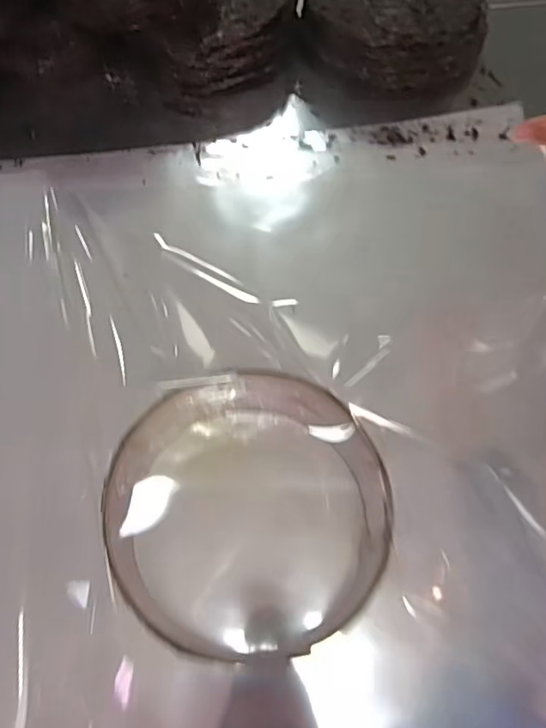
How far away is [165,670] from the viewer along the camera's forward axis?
431mm

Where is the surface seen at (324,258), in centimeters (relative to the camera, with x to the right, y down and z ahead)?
(5.6, -11.7, 64.9)

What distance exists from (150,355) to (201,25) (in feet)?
1.253

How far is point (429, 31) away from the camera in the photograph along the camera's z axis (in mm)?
632

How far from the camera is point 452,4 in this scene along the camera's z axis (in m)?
0.656

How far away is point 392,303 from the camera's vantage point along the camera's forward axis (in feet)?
2.160

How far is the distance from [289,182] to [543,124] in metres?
0.273

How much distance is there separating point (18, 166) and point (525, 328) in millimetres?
575

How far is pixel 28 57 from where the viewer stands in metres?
0.660

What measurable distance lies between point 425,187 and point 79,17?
0.441 metres

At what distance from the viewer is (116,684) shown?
414 mm

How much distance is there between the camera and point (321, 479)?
564mm

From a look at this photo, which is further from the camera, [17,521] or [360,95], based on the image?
[360,95]

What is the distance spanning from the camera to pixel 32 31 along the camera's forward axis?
0.645 m

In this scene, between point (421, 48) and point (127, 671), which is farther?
point (421, 48)

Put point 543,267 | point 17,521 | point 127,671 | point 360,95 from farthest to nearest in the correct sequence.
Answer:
point 360,95, point 543,267, point 17,521, point 127,671

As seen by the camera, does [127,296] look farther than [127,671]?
Yes

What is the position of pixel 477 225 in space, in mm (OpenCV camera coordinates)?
(221, -151, 643)

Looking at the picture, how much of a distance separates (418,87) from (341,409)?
433 millimetres

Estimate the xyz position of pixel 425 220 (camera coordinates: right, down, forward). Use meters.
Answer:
(0.167, -0.159, 0.650)

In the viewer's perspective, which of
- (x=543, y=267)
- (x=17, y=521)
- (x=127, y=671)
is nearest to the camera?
(x=127, y=671)

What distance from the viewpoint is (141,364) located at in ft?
1.733

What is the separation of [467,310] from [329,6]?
0.371 metres
